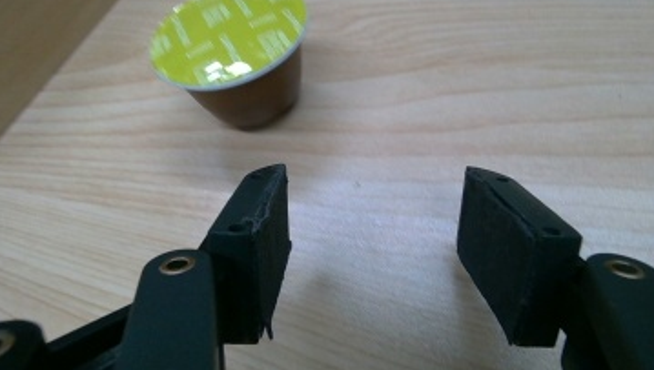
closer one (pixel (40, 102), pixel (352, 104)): pixel (352, 104)
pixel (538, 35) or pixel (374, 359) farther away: pixel (538, 35)
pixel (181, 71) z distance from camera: 122 millimetres
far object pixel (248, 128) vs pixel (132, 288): pixel (248, 128)
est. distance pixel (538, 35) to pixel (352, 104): 79 millimetres
